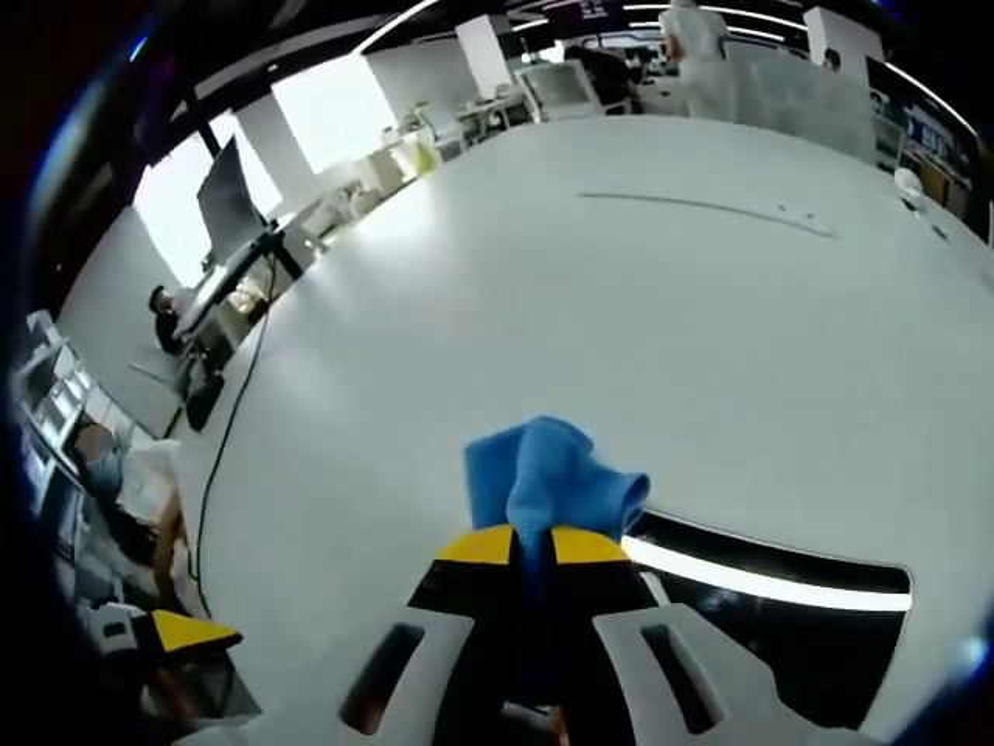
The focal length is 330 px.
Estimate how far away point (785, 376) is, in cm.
14.0
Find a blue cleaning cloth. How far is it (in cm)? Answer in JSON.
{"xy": [536, 481], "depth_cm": 11.6}
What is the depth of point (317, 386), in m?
0.253
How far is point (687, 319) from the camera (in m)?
0.184
